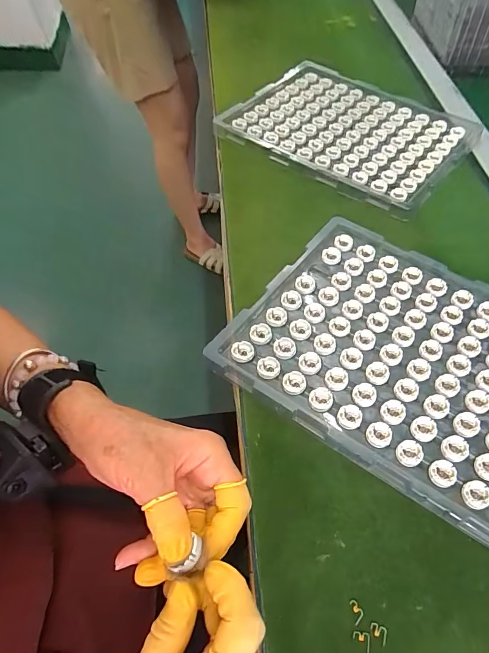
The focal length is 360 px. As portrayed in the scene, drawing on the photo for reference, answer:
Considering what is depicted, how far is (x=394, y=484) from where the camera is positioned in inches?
10.74

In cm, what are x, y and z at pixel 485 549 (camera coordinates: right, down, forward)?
(19.5, 18.1, 23.4)

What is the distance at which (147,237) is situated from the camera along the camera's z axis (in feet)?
5.389

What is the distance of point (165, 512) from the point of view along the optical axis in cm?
20.3

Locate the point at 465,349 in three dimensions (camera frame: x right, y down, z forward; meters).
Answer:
(0.232, 0.026, 0.340)

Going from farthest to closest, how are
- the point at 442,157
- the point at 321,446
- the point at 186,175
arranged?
the point at 186,175 → the point at 442,157 → the point at 321,446

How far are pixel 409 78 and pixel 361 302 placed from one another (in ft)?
2.026

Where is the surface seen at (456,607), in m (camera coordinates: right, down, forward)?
(0.159, 0.214, 0.215)

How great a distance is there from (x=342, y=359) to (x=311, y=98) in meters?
0.514

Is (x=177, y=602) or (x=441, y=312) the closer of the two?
(x=177, y=602)

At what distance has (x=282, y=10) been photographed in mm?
917

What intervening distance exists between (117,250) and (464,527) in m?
1.685

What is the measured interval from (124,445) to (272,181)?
1.465 ft

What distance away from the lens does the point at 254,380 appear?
0.345 meters

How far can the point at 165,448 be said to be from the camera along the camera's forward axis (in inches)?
8.94

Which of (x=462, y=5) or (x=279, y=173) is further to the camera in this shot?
(x=462, y=5)

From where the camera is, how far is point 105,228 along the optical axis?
170.3 cm

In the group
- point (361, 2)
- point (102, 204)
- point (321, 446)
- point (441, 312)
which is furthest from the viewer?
point (102, 204)

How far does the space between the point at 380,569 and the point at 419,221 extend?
422mm

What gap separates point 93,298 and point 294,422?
1.616 m

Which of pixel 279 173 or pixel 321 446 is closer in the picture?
pixel 321 446

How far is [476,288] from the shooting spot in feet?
1.249

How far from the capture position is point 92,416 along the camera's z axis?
24.4 centimetres
